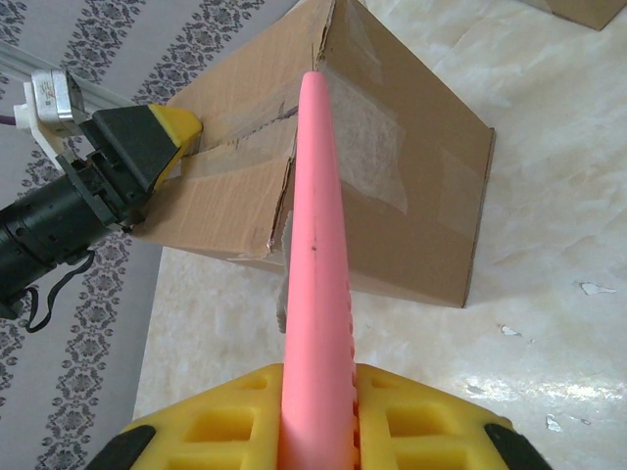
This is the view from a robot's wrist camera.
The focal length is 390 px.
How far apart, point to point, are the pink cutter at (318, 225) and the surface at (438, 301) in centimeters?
18.0 centimeters

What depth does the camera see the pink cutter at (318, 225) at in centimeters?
9.0 centimeters

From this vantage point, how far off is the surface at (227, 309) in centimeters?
49.6 centimeters

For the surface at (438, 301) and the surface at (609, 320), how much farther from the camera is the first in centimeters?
4.3 centimeters

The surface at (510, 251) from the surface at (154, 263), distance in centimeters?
72.1 centimeters

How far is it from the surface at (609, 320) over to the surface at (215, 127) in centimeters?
25.7 centimeters

